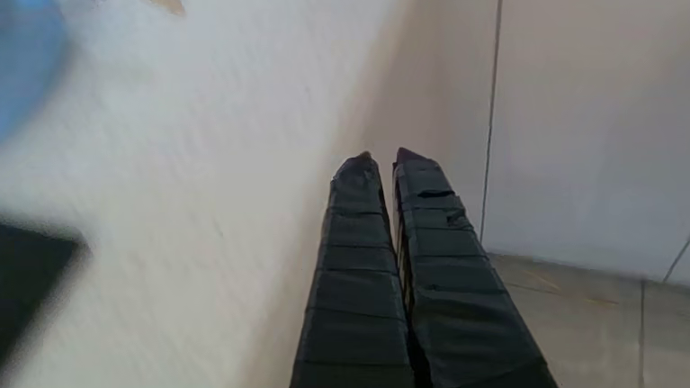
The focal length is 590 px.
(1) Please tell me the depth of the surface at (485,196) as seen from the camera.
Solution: Approximately 95.1 cm.
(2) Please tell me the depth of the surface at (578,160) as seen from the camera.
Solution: Approximately 83.3 cm.
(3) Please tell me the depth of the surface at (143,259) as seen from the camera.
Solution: Approximately 27.7 cm.
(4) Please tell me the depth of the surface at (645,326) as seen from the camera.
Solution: Approximately 103.0 cm.
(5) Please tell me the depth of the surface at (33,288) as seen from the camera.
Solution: Approximately 27.5 cm.
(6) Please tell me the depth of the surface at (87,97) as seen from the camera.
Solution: Approximately 35.2 cm.
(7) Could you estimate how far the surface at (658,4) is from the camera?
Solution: Approximately 61.3 cm.
